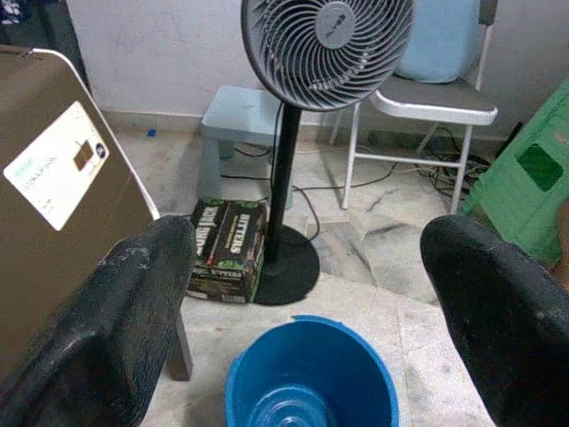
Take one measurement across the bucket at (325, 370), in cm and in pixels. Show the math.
Real span ≈ 26.0 cm
Endpoints: (228, 370), (388, 370)
Span in the image = 388 - 228 = 160 px
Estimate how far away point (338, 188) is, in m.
1.298
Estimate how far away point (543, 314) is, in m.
0.058
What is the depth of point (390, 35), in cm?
54.9
